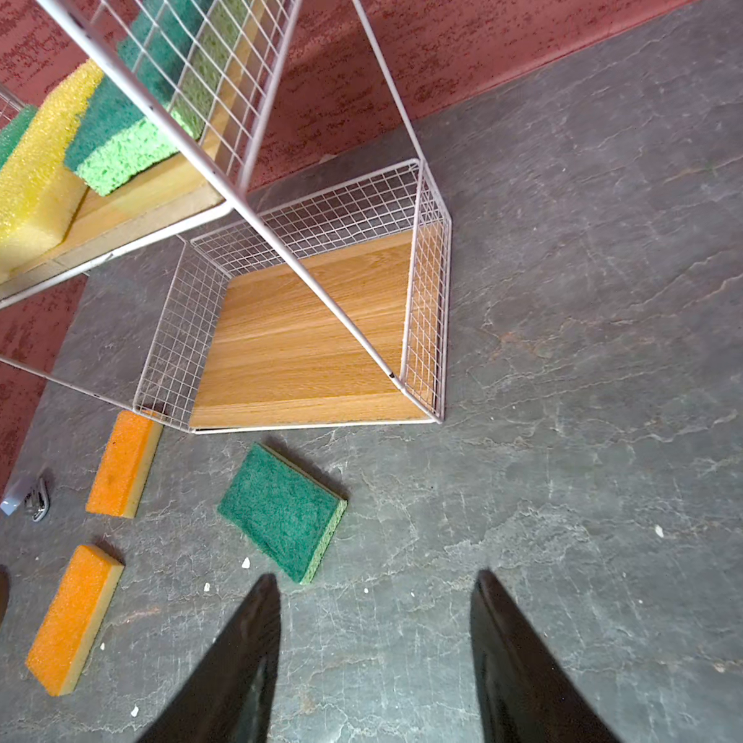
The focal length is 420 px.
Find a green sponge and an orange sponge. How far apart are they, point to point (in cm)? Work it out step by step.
Green sponge: pixel (286, 512), depth ≈ 35.9 cm
Orange sponge: pixel (68, 630), depth ≈ 43.1 cm
Difference in the image plane ≈ 27.7 cm
Depth difference = 43.1 − 35.9 = 7.2 cm
Total distance = √(difference in the image plane² + depth difference²) = √(27.7² + 7.2²) = 28.6 cm
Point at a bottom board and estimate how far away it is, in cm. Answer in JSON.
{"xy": [291, 373], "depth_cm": 42.9}
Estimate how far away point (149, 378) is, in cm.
57.2
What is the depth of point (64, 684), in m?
0.415
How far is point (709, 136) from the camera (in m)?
0.333
